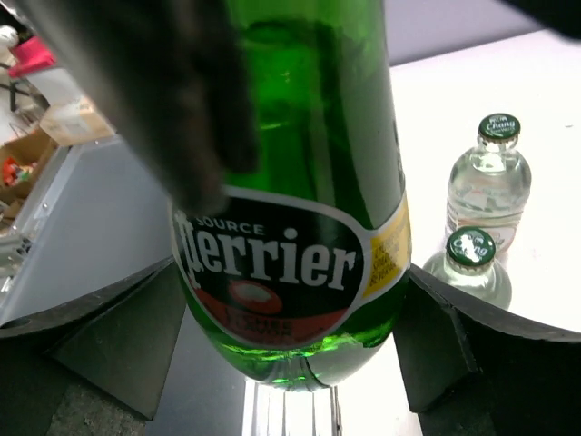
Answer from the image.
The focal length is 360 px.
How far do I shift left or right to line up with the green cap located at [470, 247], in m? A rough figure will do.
Should be 0.11 meters to the right.
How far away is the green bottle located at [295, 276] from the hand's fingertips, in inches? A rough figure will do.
Close to 3 inches.
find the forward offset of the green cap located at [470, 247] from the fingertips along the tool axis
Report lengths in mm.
Close to 40 millimeters.
